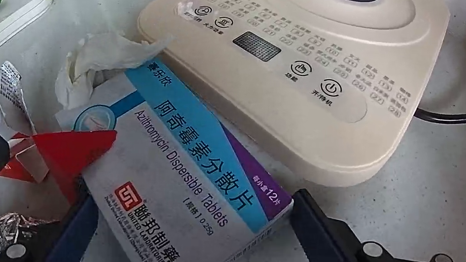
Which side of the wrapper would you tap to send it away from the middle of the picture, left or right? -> right
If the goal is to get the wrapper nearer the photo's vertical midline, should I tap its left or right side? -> left
